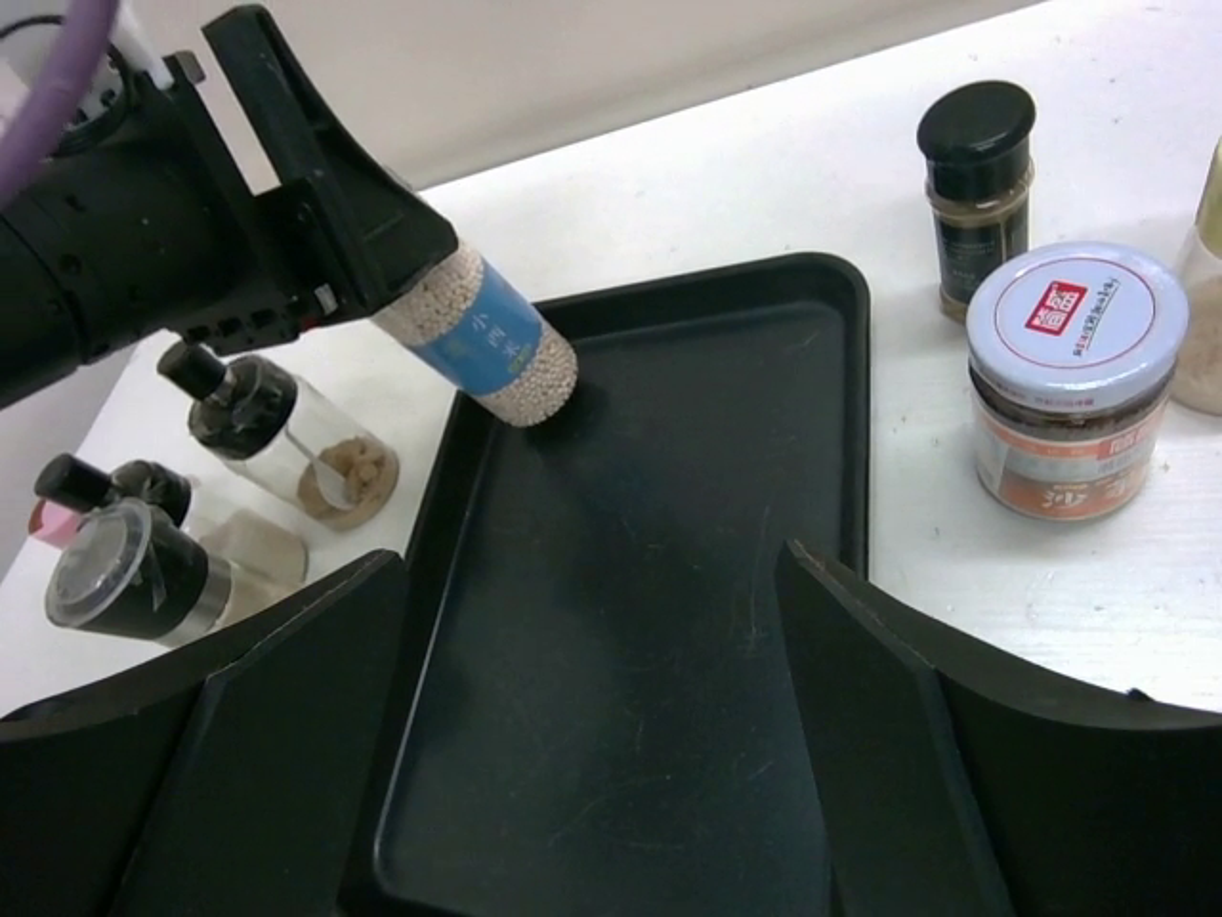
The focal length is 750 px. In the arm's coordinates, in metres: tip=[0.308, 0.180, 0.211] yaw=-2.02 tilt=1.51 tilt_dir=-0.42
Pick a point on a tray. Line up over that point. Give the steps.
Tray: pixel (600, 753)
Where the gripper would land: (816, 775)
Offset right in the picture ≈ -0.091 m
Offset up in the picture ≈ 0.019 m
Picture right, in the arm's axes = (cos(yaw), sin(yaw)) = (cos(-2.02), sin(-2.02)) = (-0.434, -0.901)
Picture up, in the arm's axes = (-sin(yaw), cos(yaw)) = (0.901, -0.434)
Move = offset right × picture right + offset up × picture up = -0.091 × (-0.434, -0.901) + 0.019 × (0.901, -0.434) = (0.057, 0.074) m
New position = tip + move = (0.308, 0.180) + (0.057, 0.074) = (0.365, 0.254) m
Distance to move = √(0.057² + 0.074²) = 0.093 m
Lined up already (within 0.02 m)? 0.093 ≥ 0.02, so no
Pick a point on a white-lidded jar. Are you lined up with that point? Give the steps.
White-lidded jar: pixel (1079, 323)
Where the gripper would land: (816, 775)
Offset right in the picture ≈ 0.124 m
Offset up in the picture ≈ 0.100 m
Picture right, in the arm's axes = (cos(yaw), sin(yaw)) = (cos(-2.02), sin(-2.02)) = (-0.434, -0.901)
Picture up, in the arm's axes = (-sin(yaw), cos(yaw)) = (0.901, -0.434)
Move = offset right × picture right + offset up × picture up = 0.124 × (-0.434, -0.901) + 0.100 × (0.901, -0.434) = (0.036, -0.155) m
New position = tip + move = (0.308, 0.180) + (0.036, -0.155) = (0.344, 0.025) m
Distance to move = √(0.036² + (-0.155)²) = 0.159 m
Lined up (within 0.02 m)? 0.159 ≥ 0.02, so no
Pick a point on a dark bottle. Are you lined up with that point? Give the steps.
Dark bottle: pixel (974, 138)
Where the gripper would land: (816, 775)
Offset right in the picture ≈ 0.119 m
Offset up in the picture ≈ 0.189 m
Picture right, in the arm's axes = (cos(yaw), sin(yaw)) = (cos(-2.02), sin(-2.02)) = (-0.434, -0.901)
Picture up, in the arm's axes = (-sin(yaw), cos(yaw)) = (0.901, -0.434)
Move = offset right × picture right + offset up × picture up = 0.119 × (-0.434, -0.901) + 0.189 × (0.901, -0.434) = (0.119, -0.189) m
New position = tip + move = (0.308, 0.180) + (0.119, -0.189) = (0.427, -0.009) m
Distance to move = √(0.119² + (-0.189)²) = 0.223 m
Lined up (within 0.02 m)? 0.223 ≥ 0.02, so no
